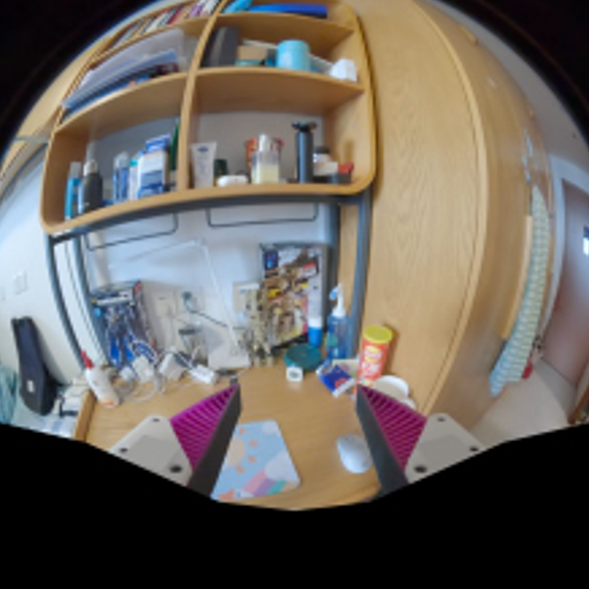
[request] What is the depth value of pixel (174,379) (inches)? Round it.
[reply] Roughly 26 in.
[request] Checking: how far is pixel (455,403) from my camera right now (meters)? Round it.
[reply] Roughly 0.52 m.
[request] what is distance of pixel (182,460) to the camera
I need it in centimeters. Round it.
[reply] Roughly 6 cm.
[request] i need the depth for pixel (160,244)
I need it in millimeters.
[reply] Roughly 650 mm.
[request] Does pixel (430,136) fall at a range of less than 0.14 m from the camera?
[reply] No.
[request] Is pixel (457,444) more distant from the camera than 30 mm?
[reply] Yes.
